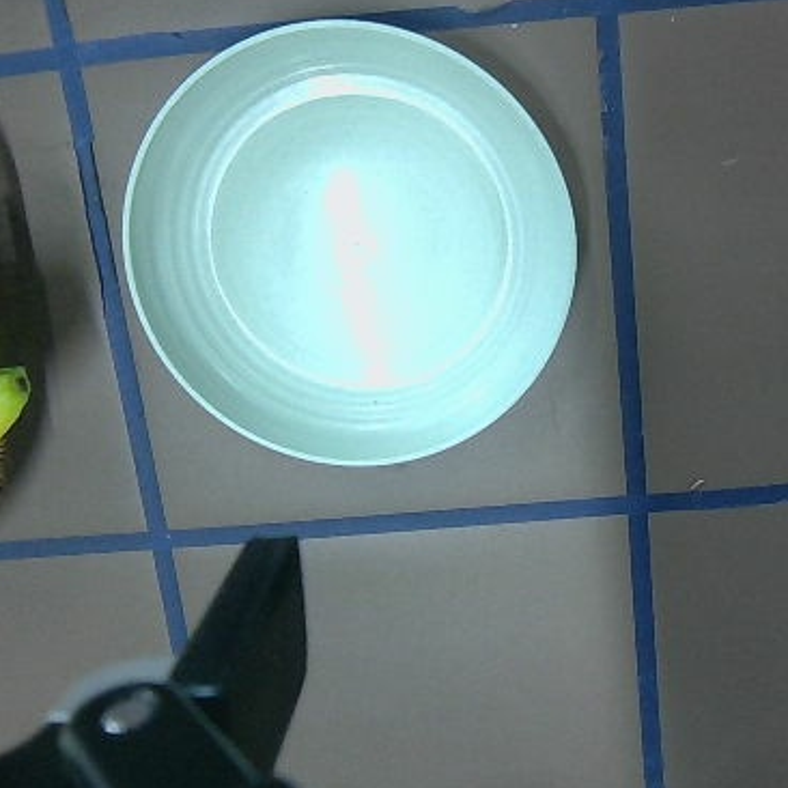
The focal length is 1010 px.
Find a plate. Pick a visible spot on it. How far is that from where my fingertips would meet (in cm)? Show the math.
Where the fingertips would meet: pixel (604, 555), depth ≈ 15.9 cm
Plate: pixel (349, 229), depth ≈ 45.2 cm
Ahead = object depth - fingertip depth = 45.2 - 15.9 = 29.3 cm
Right of the fingertips ≈ -9.3 cm
Down from the fingertips ≈ -7.5 cm
Straight-line distance = √(ahead² + right² + down²) = √(29.3² + (-9.3)² + (-7.5)²) = 31.6 cm
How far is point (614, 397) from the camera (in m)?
0.479
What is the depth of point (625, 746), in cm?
52.9
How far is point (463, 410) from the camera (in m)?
0.463
